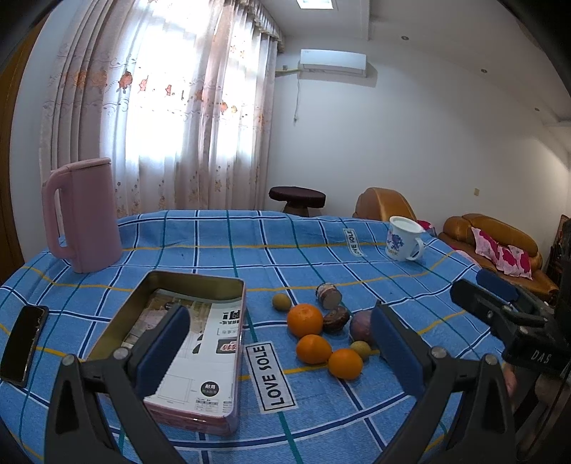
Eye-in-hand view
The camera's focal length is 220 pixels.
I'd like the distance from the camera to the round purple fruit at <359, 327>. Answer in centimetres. 25 cm
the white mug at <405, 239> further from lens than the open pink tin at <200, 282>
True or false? True
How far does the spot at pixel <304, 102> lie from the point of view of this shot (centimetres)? 226 cm
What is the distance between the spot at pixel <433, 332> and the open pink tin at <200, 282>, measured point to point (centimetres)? 37 cm
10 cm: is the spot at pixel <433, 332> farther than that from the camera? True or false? True
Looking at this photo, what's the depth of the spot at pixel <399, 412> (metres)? 0.15 m
